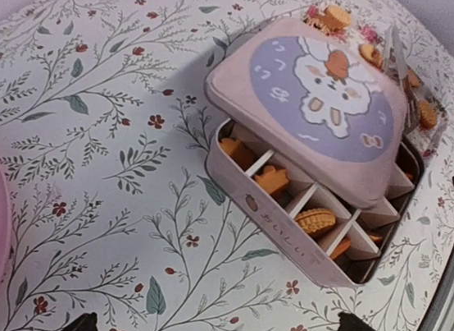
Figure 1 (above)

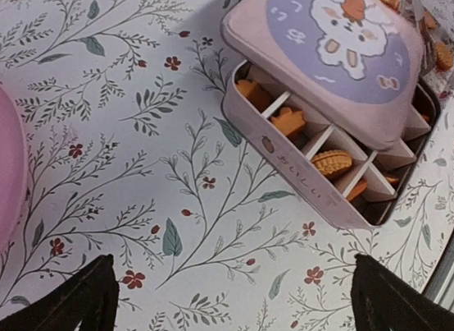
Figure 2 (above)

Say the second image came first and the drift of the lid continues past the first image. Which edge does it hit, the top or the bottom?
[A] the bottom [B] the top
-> A
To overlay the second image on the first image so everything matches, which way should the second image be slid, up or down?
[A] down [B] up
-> A
